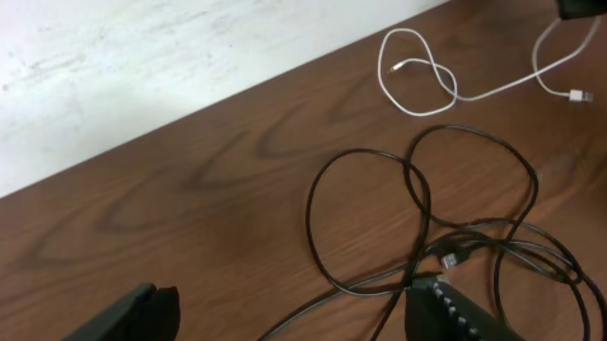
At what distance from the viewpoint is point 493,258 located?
44.3cm

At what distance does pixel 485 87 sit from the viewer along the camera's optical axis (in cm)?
56.9

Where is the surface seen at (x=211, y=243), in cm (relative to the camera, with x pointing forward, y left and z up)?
(45.8, 10.2, -8.1)

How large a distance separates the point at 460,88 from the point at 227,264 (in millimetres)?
385

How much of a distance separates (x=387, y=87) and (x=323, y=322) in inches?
12.77

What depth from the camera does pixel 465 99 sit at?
0.557 m

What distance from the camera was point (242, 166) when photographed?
511mm

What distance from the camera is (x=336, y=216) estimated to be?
0.472 meters

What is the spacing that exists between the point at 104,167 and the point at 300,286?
0.290 m

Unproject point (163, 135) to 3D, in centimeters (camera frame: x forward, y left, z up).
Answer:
(53.9, 18.5, 4.6)

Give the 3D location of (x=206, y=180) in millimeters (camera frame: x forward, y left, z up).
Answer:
(501, 118, -11)

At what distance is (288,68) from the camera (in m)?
0.590

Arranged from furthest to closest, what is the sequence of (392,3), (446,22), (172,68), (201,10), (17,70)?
(446,22) > (392,3) > (172,68) > (201,10) > (17,70)

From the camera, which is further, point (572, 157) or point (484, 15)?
point (484, 15)

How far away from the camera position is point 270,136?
534 millimetres

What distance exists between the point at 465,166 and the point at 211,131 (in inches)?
12.61

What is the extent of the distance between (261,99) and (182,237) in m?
0.216

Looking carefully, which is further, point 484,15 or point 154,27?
point 484,15

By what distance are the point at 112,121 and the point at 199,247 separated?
0.631 feet

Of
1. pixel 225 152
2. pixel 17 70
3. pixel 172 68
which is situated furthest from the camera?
pixel 225 152

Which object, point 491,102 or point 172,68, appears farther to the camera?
point 491,102

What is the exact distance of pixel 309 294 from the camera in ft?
1.401

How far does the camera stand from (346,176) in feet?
1.638
